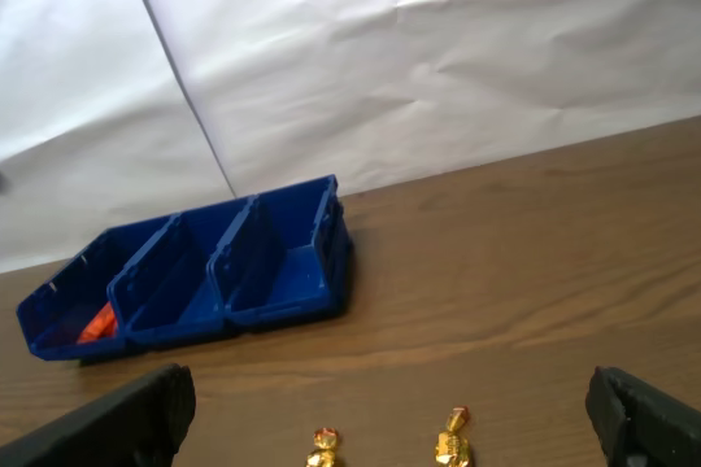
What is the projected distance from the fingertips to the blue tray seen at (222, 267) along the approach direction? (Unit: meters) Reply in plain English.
The forward offset of the blue tray seen at (222, 267) from the gripper's fingertips along the gripper's axis is 0.244 meters.

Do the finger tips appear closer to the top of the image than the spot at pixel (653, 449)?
Yes.

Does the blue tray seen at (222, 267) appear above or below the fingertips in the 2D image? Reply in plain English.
In the 2D image, the blue tray seen at (222, 267) is above the fingertips.

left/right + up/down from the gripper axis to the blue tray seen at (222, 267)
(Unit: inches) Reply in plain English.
The alignment correction needed for the blue tray seen at (222, 267) in gripper coordinates is 6.2 inches to the left and 5.1 inches down.

